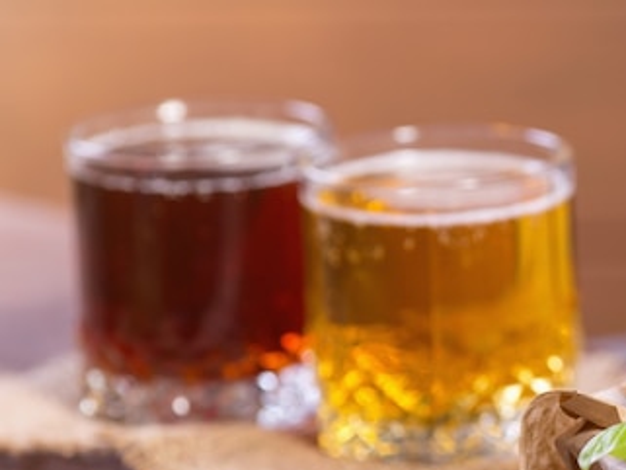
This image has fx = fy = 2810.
> need width of the glass of dark drink at (190, 256)
a: 7.4 cm
b: 5.0 cm
a
> open gripper how much for the glass of light beer at (437, 287)?
a: 17.1 cm
b: 8.6 cm
b
> In this picture, how far from the camera is the glass of light beer at (437, 287)?
a: 87.4 cm
b: 127.5 cm
a
> Can you estimate how long the glass rim at (437, 141) is?
a: 8.5 cm
b: 2.3 cm
c: 4.4 cm
a
> Distance of the glass rim at (437, 141) from the lens?
a: 302.1 cm
b: 547.3 cm
c: 92.0 cm
d: 166.7 cm
c
